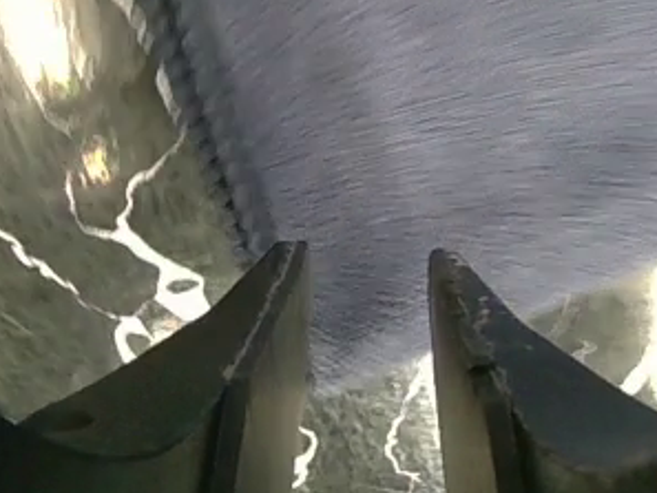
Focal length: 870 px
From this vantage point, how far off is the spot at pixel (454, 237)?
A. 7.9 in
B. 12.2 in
A.
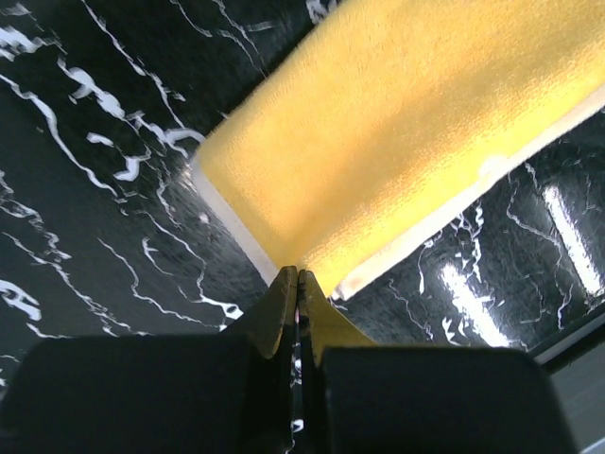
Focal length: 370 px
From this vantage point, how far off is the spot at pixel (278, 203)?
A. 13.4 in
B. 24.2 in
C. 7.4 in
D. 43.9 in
C.
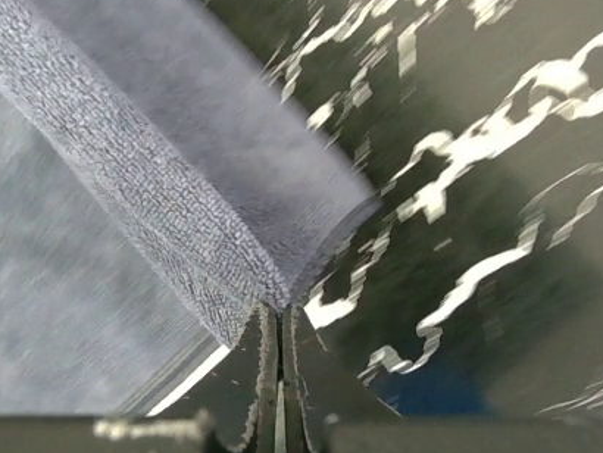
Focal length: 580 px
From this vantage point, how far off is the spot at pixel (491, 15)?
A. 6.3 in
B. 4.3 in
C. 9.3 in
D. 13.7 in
C.
